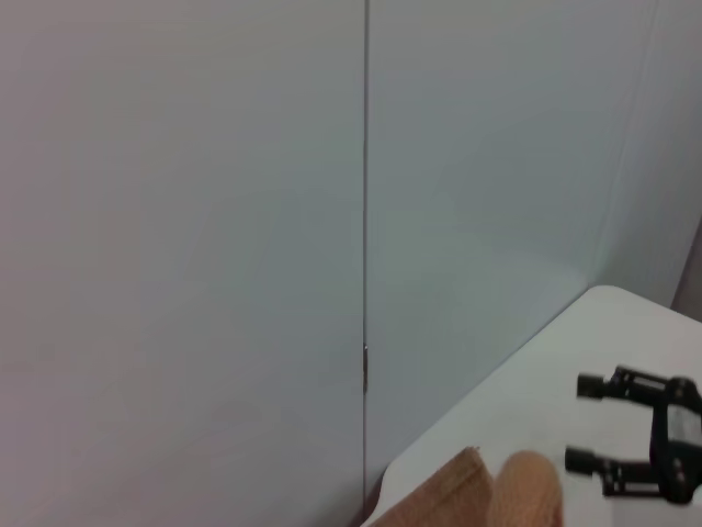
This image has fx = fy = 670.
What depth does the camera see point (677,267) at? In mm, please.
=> Around 1091 mm.
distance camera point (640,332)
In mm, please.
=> Around 739 mm.
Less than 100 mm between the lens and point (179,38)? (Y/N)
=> N.
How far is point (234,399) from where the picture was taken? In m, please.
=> Around 0.400 m.
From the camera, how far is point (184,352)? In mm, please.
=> Around 355 mm.
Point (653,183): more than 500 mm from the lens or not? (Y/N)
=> Y.
